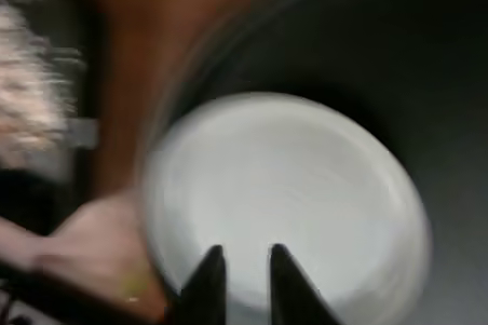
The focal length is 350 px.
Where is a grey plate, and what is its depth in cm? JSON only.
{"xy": [282, 181], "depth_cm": 23.4}
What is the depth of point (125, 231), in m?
0.30
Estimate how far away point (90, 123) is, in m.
0.28
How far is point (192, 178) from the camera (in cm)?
25.2
